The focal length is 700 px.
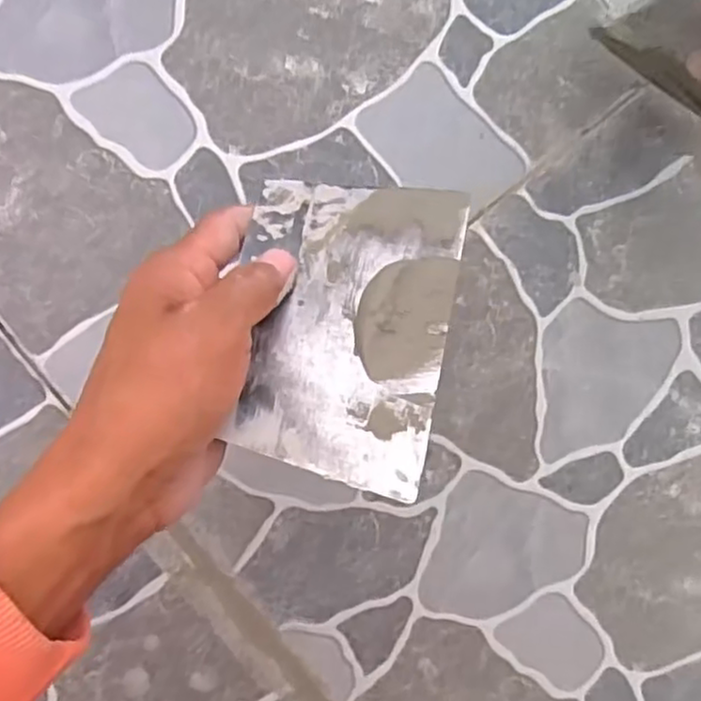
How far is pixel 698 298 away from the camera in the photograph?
1.418 feet

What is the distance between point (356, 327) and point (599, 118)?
0.804 ft

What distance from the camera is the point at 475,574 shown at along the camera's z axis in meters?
0.428

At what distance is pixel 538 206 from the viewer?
16.75 inches

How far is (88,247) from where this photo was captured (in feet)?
1.310

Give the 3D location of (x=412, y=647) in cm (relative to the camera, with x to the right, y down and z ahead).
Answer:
(3.8, 18.1, 42.4)

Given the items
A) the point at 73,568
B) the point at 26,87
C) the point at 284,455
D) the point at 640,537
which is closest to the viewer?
the point at 73,568

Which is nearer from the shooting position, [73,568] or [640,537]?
[73,568]

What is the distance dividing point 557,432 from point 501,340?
6.7 centimetres

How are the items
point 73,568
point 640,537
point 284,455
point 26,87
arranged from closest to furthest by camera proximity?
point 73,568 < point 284,455 < point 26,87 < point 640,537

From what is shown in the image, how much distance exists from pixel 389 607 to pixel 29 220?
0.310 metres

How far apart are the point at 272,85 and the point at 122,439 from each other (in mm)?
256

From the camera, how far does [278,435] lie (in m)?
0.267

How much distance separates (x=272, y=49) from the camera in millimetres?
408

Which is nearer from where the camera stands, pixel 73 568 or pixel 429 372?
pixel 73 568

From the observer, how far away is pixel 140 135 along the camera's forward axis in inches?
15.81

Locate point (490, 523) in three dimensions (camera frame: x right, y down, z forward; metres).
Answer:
(0.086, 0.106, 0.428)

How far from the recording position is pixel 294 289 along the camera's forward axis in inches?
11.59

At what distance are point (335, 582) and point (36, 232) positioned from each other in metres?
0.269

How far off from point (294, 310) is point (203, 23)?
21.7cm

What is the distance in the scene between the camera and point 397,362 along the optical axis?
28.0 cm

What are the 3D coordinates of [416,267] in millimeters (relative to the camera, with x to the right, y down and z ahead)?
(28, -35, 294)

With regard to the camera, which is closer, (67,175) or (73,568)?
(73,568)
